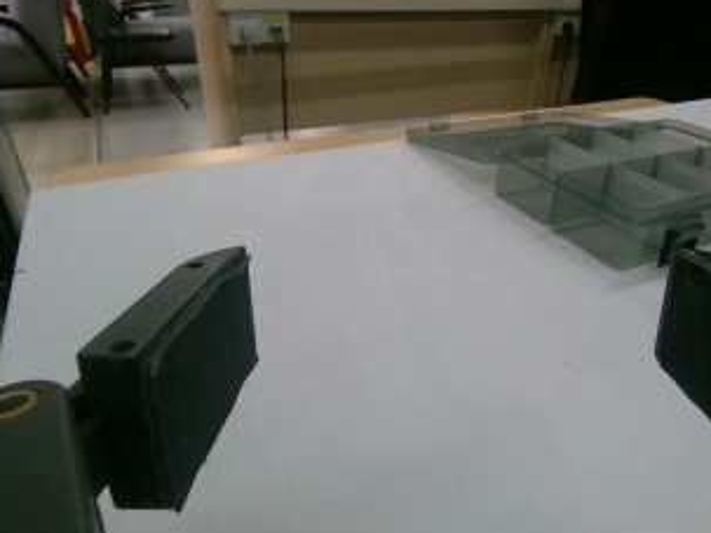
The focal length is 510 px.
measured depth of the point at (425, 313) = 0.26 m
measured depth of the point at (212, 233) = 0.34 m
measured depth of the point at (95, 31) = 3.19 m
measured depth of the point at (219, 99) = 1.55 m
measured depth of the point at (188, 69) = 3.71 m
